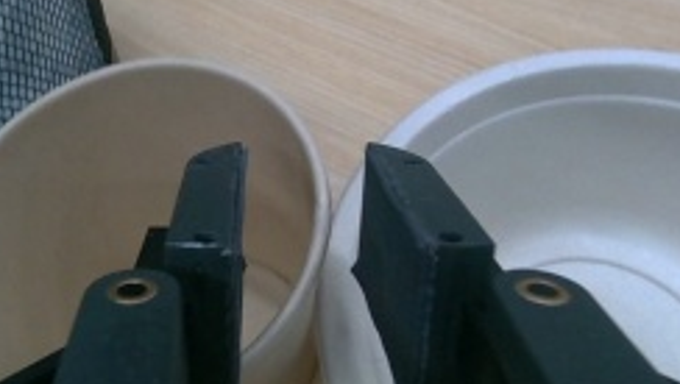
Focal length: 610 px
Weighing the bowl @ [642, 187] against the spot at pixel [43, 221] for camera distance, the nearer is the spot at pixel [43, 221].
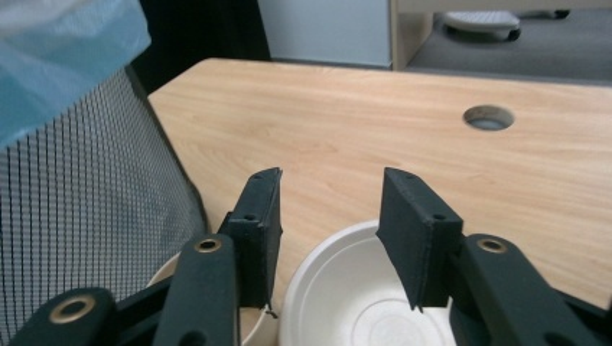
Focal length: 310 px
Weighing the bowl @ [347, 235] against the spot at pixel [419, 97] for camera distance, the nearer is the bowl @ [347, 235].
